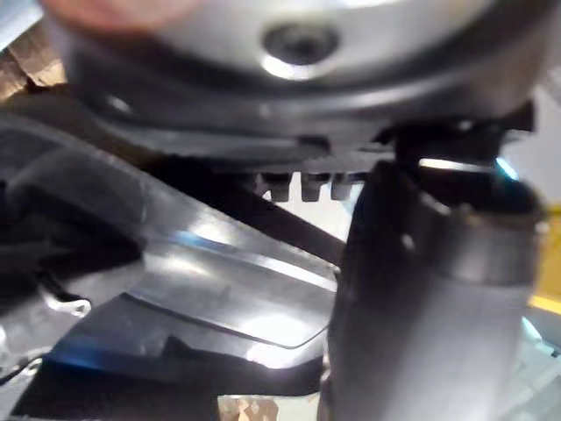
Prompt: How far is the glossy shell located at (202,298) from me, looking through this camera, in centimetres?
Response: 13

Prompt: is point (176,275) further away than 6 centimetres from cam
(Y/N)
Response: Y

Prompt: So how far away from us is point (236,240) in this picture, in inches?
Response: 4

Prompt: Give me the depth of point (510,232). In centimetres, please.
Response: 4

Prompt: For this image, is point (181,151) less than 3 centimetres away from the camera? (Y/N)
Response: N

